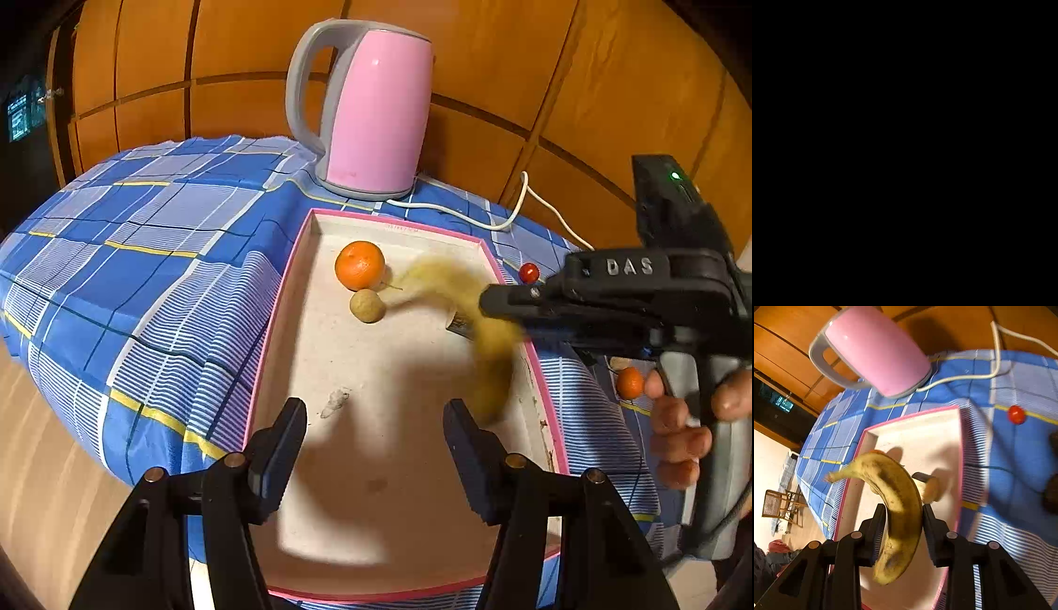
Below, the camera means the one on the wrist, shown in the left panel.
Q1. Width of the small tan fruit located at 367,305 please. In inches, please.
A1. 0.9 in

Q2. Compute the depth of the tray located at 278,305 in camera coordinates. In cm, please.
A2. 18.0 cm

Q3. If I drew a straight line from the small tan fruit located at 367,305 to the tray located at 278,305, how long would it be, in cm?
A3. 6.6 cm

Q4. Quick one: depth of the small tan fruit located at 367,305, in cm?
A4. 21.2 cm

